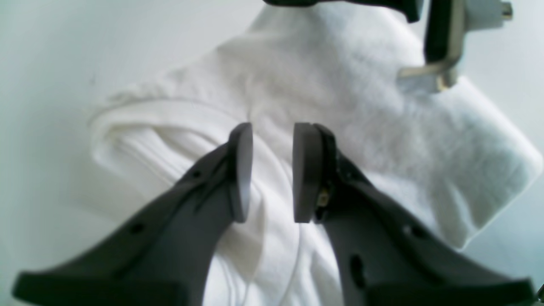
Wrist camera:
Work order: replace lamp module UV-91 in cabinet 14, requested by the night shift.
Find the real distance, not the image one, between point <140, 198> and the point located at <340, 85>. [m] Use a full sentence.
The real-world distance between point <140, 198> and the point located at <340, 85> is approximately 0.19 m.
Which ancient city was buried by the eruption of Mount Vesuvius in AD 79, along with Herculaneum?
Pompeii was buried by the eruption of Mount Vesuvius in AD 79.
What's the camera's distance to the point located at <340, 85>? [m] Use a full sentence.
The z-distance from the camera to the point located at <340, 85> is 0.19 m.
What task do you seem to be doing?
You seem to be handling or arranging a piece of white cloth.
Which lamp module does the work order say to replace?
UV-91
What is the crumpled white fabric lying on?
A pale, smooth surface
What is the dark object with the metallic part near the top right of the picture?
Part of another mechanical device, perhaps a gripper
